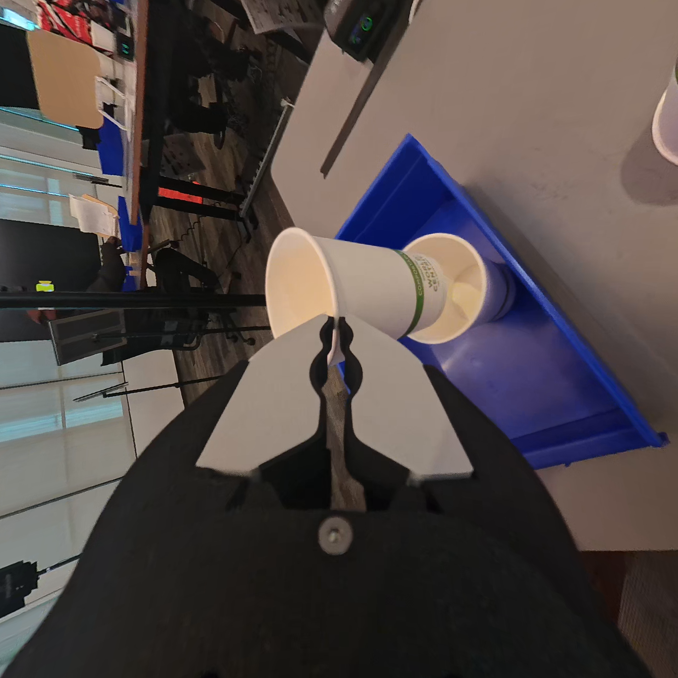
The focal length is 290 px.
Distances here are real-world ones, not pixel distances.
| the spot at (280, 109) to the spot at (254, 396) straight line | 236.0 cm. |
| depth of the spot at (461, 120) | 31.2 cm. |
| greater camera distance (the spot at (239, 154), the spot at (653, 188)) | The spot at (239, 154). |
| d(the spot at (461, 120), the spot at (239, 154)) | 264.6 cm. |
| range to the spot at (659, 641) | 75.3 cm. |
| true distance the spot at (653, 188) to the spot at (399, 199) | 19.8 cm. |
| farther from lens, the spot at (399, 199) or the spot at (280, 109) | The spot at (280, 109). |
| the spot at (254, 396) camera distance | 8.1 cm. |
